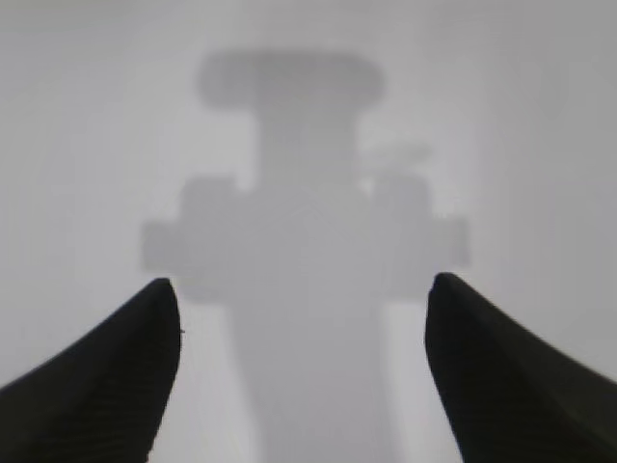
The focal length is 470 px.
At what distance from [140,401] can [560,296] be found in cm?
18.2

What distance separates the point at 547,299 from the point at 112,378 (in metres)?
0.186

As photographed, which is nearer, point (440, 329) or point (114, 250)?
point (440, 329)

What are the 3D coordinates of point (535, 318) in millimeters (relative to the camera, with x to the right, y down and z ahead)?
(98, 46, 207)

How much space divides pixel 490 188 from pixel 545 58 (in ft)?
0.213

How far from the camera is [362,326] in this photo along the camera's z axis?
0.207 m

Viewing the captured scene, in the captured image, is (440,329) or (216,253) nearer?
(440,329)

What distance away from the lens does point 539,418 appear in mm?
67

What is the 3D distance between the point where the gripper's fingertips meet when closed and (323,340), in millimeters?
91

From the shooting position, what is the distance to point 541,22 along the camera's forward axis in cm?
21.7

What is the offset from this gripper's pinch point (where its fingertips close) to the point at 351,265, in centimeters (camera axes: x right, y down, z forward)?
(1.9, -0.3, 8.8)

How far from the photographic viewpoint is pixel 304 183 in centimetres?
21.1

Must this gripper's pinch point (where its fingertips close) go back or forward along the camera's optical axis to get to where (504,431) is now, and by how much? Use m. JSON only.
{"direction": "back", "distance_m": 0.043}

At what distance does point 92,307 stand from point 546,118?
0.218 meters

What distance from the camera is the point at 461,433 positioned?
0.101m

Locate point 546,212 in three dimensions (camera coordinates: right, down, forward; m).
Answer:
(0.104, -0.001, 0.210)

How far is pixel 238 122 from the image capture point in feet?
0.701

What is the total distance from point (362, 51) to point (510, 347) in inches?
6.51

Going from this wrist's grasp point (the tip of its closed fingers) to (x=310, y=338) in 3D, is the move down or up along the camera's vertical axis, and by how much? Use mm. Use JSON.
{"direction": "down", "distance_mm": 29}

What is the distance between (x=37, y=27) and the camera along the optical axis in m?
0.216

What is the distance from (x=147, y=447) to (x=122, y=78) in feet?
0.545

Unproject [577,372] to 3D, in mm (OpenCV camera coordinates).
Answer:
(42, 25, 75)

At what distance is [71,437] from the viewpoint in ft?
0.229

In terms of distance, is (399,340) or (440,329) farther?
(399,340)

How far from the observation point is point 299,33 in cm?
21.6
